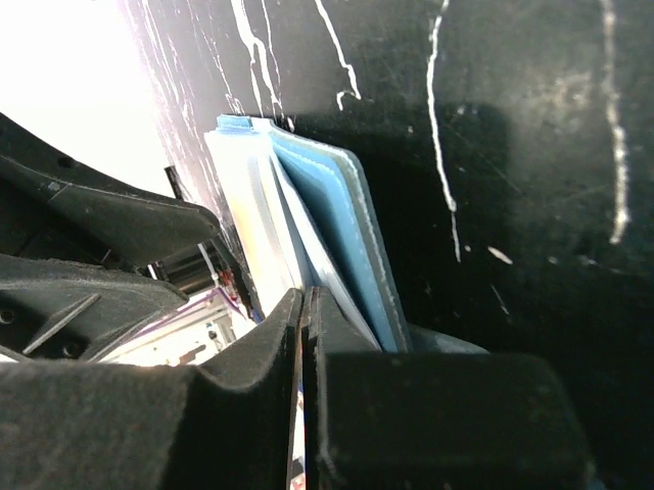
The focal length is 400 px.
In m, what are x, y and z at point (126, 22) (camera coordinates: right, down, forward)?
(-0.217, -0.243, 0.427)

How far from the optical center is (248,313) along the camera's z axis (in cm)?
42.5

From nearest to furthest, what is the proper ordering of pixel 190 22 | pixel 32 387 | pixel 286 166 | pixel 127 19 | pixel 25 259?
pixel 32 387 → pixel 286 166 → pixel 25 259 → pixel 190 22 → pixel 127 19

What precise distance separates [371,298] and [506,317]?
0.035 m

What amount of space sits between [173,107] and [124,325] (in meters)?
0.235

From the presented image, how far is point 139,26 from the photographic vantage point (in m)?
0.340

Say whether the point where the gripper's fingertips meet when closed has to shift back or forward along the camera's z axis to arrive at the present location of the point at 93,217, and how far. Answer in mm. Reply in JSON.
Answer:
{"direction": "forward", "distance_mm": 48}

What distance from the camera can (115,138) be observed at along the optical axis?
0.639 m

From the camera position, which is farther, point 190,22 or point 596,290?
point 190,22

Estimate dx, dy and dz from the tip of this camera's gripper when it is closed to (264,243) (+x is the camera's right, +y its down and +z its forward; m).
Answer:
(-0.018, -0.019, 0.016)

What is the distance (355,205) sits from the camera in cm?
8.7

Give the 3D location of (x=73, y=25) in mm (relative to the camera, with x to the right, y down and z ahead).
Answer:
(-358, -315, 558)

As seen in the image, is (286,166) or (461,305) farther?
(286,166)

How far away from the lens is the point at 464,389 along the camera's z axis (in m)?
0.032

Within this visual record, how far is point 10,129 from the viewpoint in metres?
0.190

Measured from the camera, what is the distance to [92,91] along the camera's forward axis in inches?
23.55

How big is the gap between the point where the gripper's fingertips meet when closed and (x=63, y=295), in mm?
104

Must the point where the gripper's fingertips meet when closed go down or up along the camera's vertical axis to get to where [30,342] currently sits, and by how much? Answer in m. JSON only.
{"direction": "down", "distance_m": 0.024}

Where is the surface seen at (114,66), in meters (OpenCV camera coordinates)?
(-0.320, -0.274, 0.597)

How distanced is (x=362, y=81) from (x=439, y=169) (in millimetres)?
25

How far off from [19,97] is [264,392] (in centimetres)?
71.8

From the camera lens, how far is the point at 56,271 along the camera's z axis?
0.515 ft

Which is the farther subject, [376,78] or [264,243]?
[264,243]

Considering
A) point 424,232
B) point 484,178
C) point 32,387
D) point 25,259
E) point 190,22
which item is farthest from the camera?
point 190,22

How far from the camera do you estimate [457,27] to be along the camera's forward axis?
0.055m

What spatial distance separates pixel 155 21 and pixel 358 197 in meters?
0.252

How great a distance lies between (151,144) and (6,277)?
1.882 ft
